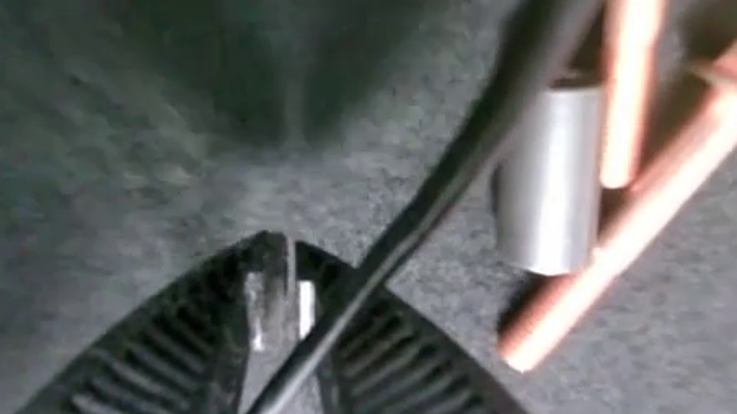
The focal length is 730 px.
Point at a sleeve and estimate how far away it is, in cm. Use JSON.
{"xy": [547, 176], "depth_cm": 12.6}
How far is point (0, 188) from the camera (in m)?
0.133
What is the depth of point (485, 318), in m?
0.150
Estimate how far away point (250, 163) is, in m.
0.135
